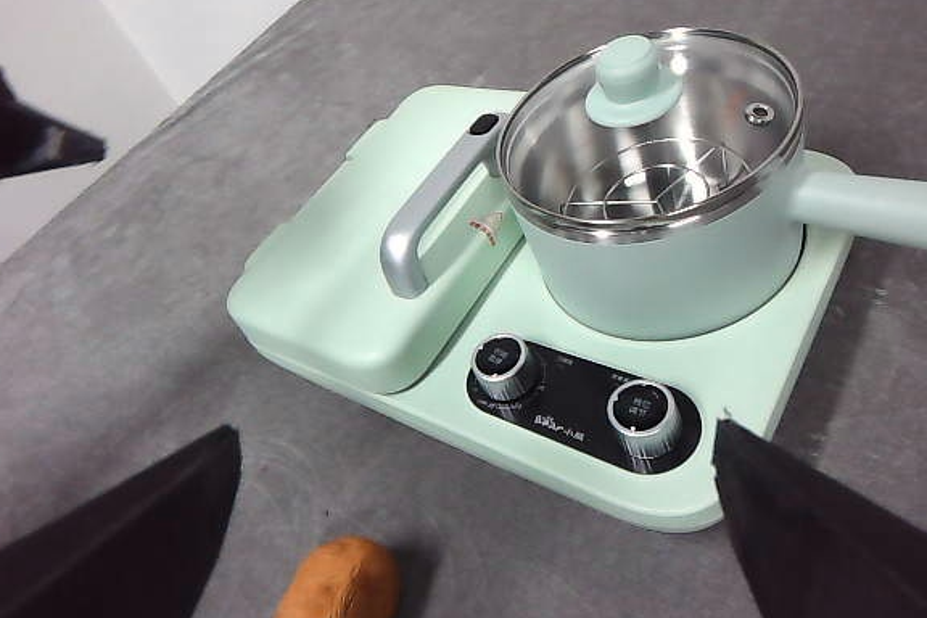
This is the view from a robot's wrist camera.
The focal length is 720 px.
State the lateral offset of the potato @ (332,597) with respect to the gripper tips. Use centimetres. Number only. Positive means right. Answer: -7.3
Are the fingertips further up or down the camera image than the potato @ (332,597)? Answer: up
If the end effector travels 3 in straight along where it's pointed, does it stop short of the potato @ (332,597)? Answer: yes
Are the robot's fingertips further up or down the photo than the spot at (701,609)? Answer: up
